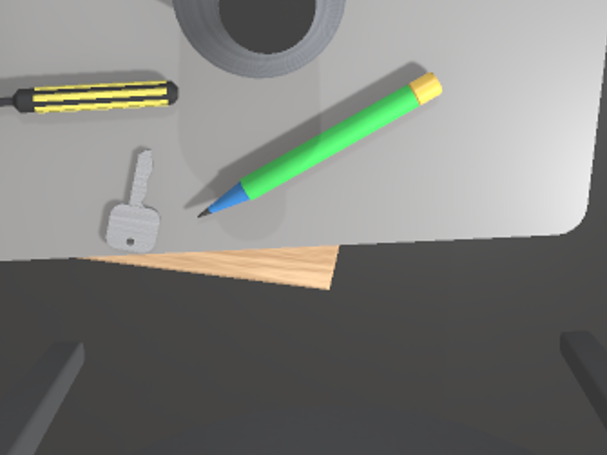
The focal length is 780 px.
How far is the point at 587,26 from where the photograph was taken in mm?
379

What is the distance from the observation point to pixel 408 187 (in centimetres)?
40.2

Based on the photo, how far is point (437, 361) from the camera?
1.278 metres

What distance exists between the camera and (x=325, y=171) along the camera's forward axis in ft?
1.292

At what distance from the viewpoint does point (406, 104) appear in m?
0.372

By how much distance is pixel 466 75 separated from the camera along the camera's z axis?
15.05 inches

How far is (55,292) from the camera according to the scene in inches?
45.60

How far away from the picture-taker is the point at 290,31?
240 millimetres
